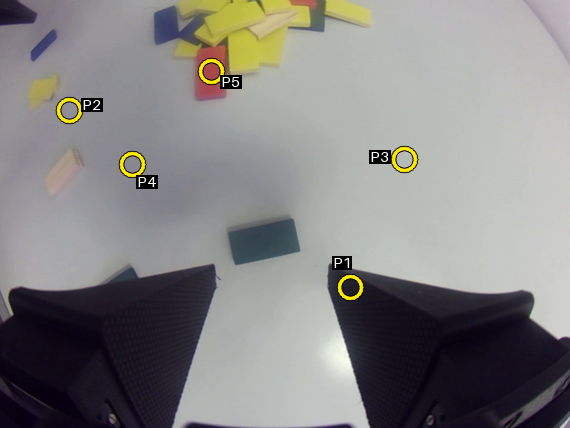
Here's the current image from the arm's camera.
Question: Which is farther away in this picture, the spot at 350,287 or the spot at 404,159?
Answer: spot at 404,159

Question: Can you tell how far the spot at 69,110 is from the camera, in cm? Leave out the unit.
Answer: 17.4

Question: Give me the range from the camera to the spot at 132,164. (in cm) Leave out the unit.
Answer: 17.4

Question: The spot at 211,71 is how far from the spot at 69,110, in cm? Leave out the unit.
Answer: 14.2

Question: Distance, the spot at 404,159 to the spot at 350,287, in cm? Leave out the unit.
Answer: 12.3

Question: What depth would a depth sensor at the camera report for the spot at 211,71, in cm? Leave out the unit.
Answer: 17.0

